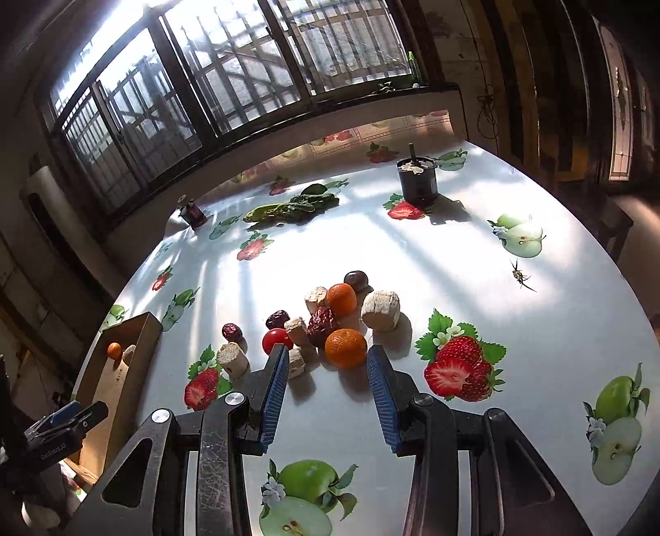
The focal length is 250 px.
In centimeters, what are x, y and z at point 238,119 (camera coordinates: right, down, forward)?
(-50.4, -94.7, 116.5)

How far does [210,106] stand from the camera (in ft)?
3.561

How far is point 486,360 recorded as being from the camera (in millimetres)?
172

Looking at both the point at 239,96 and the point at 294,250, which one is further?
the point at 239,96

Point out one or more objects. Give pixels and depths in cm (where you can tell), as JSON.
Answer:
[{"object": "small dark jar", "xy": [192, 213], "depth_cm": 65.9}, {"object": "spider-like insect", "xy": [518, 274], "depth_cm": 21.0}, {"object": "dark cup", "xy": [418, 178], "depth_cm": 32.8}, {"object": "cherry tomato", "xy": [276, 339]}]

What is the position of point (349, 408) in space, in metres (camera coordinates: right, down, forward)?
(0.019, 0.102, 0.189)

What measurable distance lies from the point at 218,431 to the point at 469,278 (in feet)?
0.841

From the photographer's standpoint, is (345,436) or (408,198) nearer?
(345,436)

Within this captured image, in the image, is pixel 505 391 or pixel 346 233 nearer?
pixel 505 391

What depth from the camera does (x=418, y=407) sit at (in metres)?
0.072

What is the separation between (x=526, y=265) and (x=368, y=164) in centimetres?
43.3

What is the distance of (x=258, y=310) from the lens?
310 millimetres

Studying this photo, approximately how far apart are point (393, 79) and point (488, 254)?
4.080ft

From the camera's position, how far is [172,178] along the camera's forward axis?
1.341 m

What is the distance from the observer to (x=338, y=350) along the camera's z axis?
0.202m

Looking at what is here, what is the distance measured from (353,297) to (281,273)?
0.136 m

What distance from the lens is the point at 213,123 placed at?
1166 millimetres

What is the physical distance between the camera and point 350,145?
1.850ft
